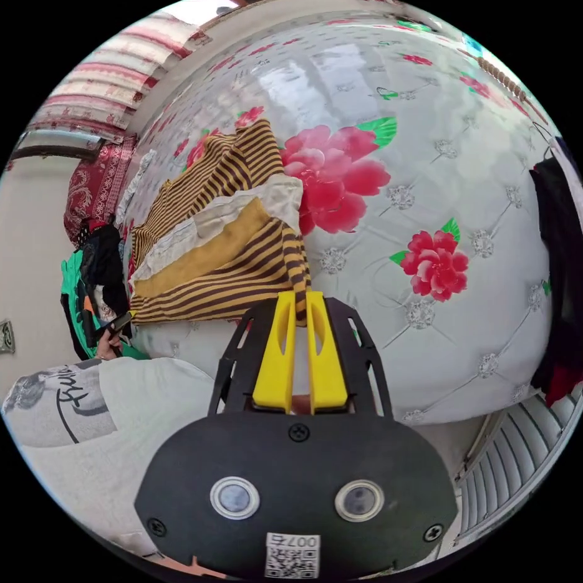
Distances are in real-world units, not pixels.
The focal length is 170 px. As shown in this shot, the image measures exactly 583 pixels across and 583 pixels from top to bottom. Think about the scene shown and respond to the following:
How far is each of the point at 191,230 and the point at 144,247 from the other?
0.297 m

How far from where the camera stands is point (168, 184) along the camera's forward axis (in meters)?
0.387

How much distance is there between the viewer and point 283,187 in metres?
0.198

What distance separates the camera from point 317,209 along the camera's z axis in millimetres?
205

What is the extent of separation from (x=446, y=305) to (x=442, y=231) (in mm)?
81

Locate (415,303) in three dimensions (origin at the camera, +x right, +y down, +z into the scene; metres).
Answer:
(0.130, 0.012, 0.155)

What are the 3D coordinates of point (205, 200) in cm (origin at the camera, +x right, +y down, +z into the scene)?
(-16.7, -17.7, 29.1)

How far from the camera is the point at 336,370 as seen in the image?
0.222ft

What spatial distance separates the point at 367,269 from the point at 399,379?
0.422ft

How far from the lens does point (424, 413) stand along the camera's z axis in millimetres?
143

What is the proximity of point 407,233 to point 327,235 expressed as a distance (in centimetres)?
9.2

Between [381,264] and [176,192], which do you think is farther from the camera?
[176,192]

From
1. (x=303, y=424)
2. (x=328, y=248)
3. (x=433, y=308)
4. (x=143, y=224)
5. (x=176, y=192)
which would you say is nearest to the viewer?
(x=303, y=424)

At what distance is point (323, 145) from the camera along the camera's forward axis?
199mm

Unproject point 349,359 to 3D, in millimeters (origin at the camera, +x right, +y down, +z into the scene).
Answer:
(26, 30, 71)

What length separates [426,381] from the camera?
14.3 cm

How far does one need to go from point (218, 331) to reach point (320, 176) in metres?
0.284

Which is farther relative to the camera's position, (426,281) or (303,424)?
(426,281)

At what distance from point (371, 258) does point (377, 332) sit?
0.081m

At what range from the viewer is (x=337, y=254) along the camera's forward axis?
0.195m

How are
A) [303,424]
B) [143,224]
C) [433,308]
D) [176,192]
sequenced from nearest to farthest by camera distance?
[303,424]
[433,308]
[176,192]
[143,224]

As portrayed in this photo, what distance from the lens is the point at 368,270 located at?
0.179 meters

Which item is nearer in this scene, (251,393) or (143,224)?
(251,393)
